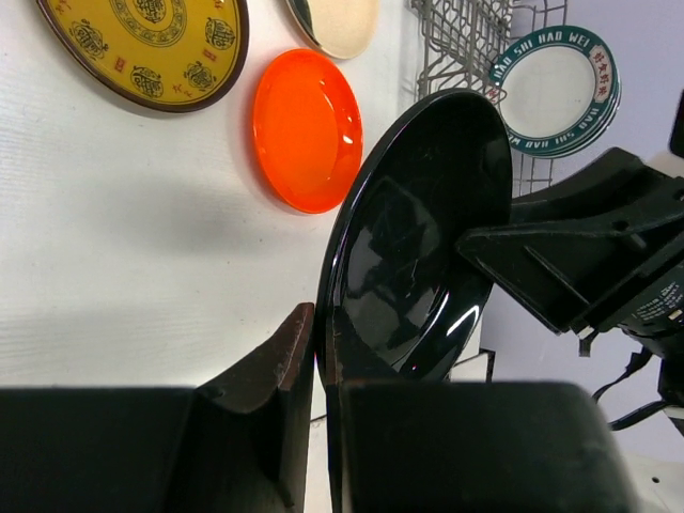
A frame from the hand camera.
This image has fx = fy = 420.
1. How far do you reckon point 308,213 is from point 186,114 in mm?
Between point 308,213 and point 186,114, the distance is 141 millimetres.
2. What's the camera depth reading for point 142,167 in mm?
The camera depth at point 142,167 is 292 millimetres.
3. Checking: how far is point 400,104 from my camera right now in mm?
The camera is separated from point 400,104 by 532 millimetres.
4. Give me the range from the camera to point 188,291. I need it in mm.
The depth of point 188,291 is 329 millimetres.
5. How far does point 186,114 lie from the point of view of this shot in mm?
Measured from the camera, point 186,114 is 314 millimetres away.
